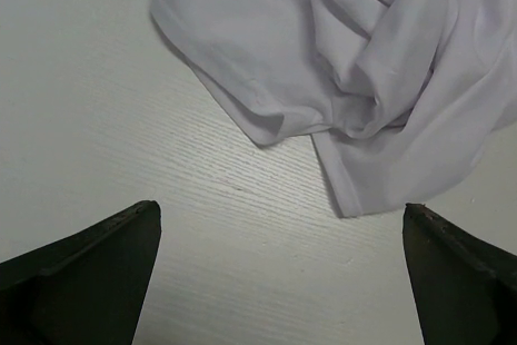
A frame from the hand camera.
(1) What's the range from the camera to the white cloth at (x=418, y=47)?
(A) 152 mm (B) 284 mm
Solution: B
(2) Give the horizontal offset in the image from the fingertips to the white cloth at (x=418, y=47).
(A) 85 mm left (B) 85 mm right
Solution: B
